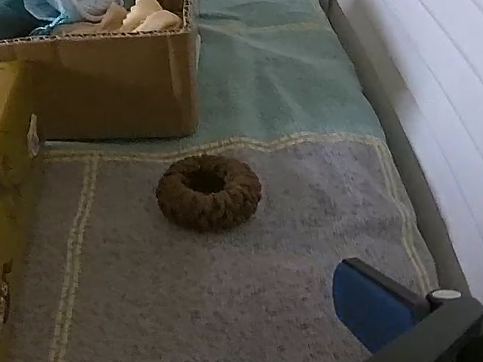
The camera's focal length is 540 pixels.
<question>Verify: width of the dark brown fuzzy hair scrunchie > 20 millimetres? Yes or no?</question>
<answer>Yes.</answer>
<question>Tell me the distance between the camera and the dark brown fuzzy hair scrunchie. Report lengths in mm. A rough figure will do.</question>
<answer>212 millimetres.</answer>
